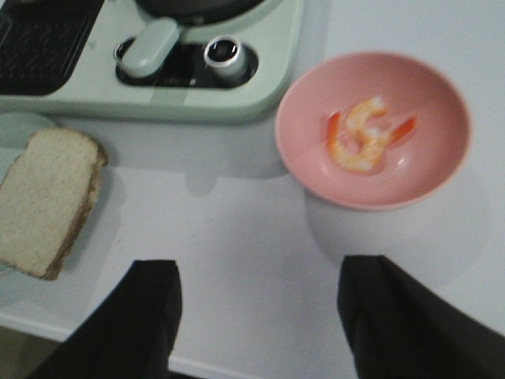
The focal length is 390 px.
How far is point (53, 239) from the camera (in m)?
0.328
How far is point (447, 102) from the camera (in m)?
0.277
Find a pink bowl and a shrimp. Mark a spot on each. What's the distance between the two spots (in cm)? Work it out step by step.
Pink bowl: pixel (418, 165), depth: about 29.8 cm
Shrimp: pixel (374, 141), depth: about 30.7 cm
Offset across the image: about 3.6 cm
Depth offset = 30.7 - 29.8 = 0.9 cm
Total distance = sqrt(offset across the image^2 + depth offset^2) = sqrt(3.6^2 + 0.9^2) = 3.7 cm
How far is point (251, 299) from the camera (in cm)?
30.4
